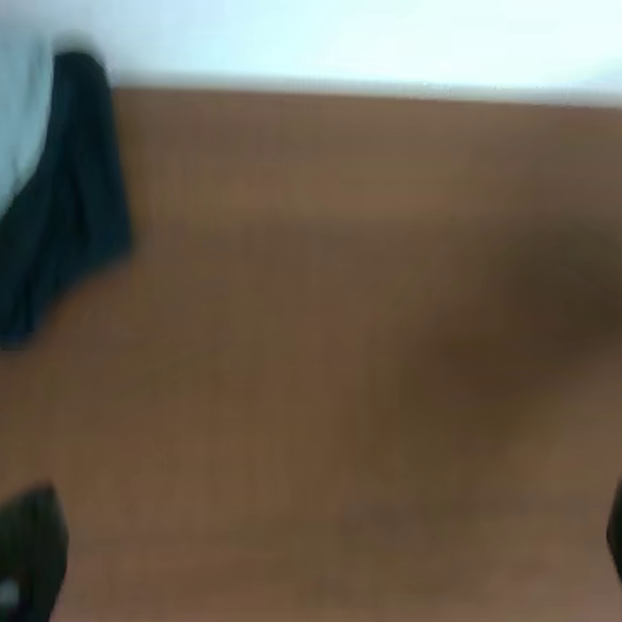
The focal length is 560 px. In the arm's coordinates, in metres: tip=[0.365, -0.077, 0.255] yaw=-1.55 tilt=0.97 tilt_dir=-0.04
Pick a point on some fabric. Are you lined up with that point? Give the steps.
Fabric: pixel (57, 235)
Spot straight below the gripper: (297, 591)
Error right in the picture ≈ -0.179 m
Error up in the picture ≈ 0.218 m
Picture right, in the arm's axes = (cos(yaw), sin(yaw)) = (cos(-1.55), sin(-1.55)) = (0.021, -1.000)
Picture up, in the arm's axes = (-sin(yaw), cos(yaw)) = (1.000, 0.021)
Move = error right × picture right + error up × picture up = -0.179 × (0.021, -1.000) + 0.218 × (1.000, 0.021) = (0.214, 0.184) m
Goal = tip + move = (0.365, -0.077) + (0.214, 0.184) = (0.579, 0.107) m
Length of the move = √(0.214² + 0.184²) = 0.282 m
Lined up (within 0.02 m)? 0.282 ≥ 0.02, so no
